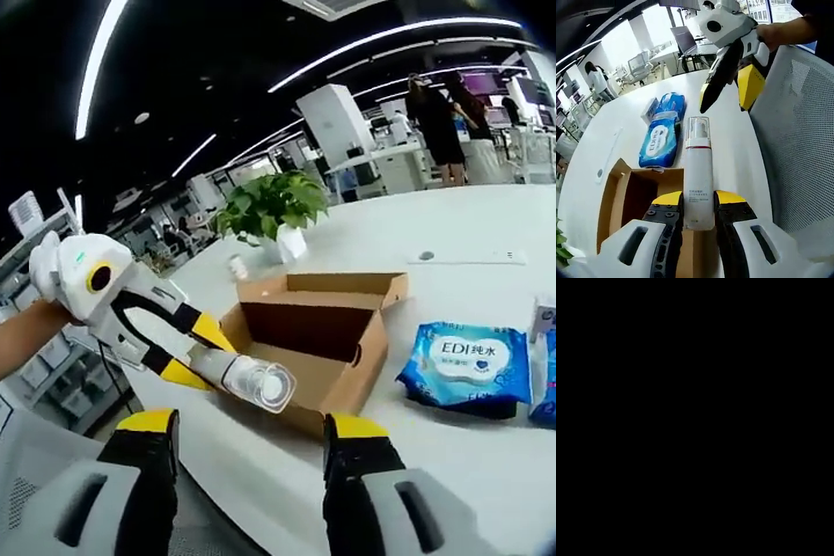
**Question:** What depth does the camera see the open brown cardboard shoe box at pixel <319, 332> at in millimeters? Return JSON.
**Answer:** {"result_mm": 383}

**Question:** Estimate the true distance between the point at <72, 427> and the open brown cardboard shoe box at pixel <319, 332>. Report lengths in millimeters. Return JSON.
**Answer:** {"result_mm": 2630}

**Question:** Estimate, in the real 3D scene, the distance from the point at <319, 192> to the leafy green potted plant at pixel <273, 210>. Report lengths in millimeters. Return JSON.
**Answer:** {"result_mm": 161}

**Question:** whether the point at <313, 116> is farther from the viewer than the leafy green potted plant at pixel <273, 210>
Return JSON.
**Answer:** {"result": true}

